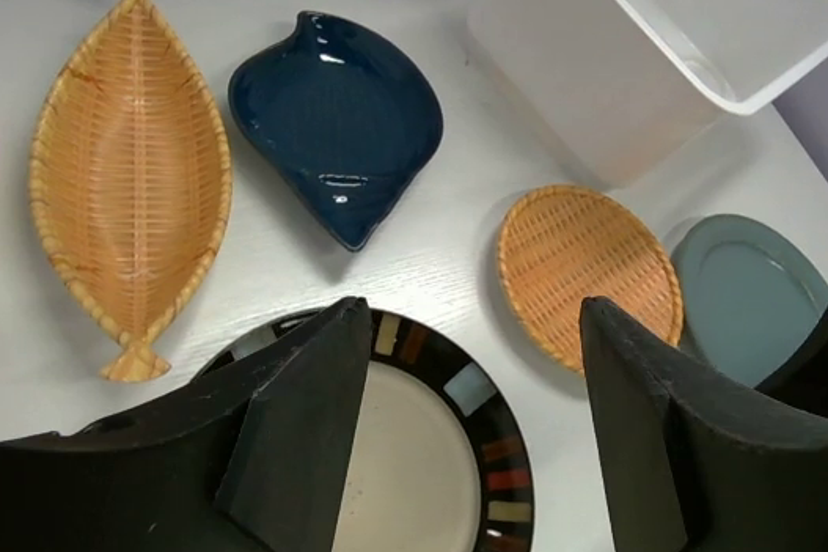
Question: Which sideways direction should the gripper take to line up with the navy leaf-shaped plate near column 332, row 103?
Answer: left

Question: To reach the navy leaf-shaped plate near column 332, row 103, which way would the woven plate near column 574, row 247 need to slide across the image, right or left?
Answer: left

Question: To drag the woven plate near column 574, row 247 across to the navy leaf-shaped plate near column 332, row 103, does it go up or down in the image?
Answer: up

